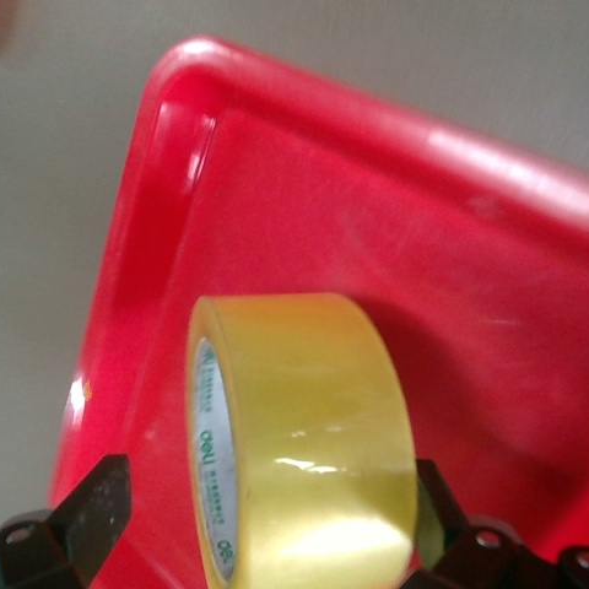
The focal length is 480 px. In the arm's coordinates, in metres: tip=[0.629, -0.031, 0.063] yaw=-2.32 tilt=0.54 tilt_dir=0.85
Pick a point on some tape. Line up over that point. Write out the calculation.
Tape: at (302, 430)
Where the gripper would land: (352, 409)
Error right in the image ≈ 0.027 m, ignoring height (the point only appears left of the landing spot because of the viewpoint)
Error up in the image ≈ 0.029 m, ignoring height (the point only appears below the landing spot because of the viewpoint)
Image right, in the arm's axes = (cos(yaw), sin(yaw)) = (cos(-2.32), sin(-2.32)) = (-0.681, -0.732)
Image up, in the arm's axes = (-sin(yaw), cos(yaw)) = (0.732, -0.681)
Move = error right · image right + error up · image up = 0.027 · (-0.681, -0.732) + 0.029 · (0.732, -0.681) = (0.003, -0.040) m
Goal = tip + move = (0.629, -0.031) + (0.003, -0.040) = (0.632, -0.071) m
Distance to move = √(0.003² + (-0.040)²) = 0.040 m
Lined up before the move (within 0.02 m)? 0.040 ≥ 0.02, so no
